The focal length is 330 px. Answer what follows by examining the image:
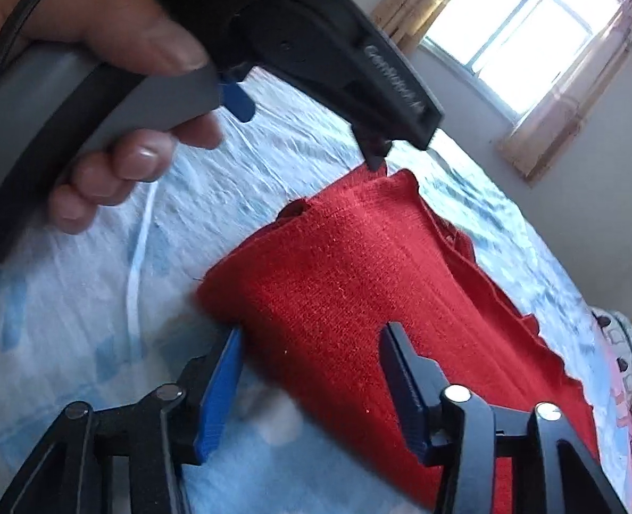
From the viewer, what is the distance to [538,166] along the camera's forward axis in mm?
1431

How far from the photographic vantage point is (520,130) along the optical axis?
1437 millimetres

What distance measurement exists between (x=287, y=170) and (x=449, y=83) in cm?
188.4

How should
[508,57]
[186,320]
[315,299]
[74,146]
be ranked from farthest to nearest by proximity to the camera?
[508,57] → [315,299] → [186,320] → [74,146]

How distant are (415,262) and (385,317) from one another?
6.5 cm

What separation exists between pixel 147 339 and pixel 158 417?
39 millimetres

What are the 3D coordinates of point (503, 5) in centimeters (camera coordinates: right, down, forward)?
(116.1, -151.5, 128.6)

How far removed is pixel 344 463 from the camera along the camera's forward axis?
107 millimetres

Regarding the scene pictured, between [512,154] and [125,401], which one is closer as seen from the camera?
[125,401]

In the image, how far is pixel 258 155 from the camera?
211 mm

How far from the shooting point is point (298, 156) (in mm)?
243

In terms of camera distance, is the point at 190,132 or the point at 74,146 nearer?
the point at 74,146

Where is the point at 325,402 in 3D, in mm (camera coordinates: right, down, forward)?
(4, 54, 112)

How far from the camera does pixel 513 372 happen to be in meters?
0.194

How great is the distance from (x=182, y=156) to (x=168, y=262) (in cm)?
7.5

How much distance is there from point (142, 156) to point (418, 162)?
1.409 ft

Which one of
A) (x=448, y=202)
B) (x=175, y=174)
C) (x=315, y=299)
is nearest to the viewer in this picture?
(x=315, y=299)

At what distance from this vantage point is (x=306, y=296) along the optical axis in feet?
0.418

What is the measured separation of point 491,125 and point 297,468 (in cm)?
198.1

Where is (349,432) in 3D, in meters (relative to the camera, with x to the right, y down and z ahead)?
(0.013, 0.067, 0.112)

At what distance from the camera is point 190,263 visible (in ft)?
0.411

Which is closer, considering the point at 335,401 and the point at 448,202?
the point at 335,401

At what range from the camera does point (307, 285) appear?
13.2 cm
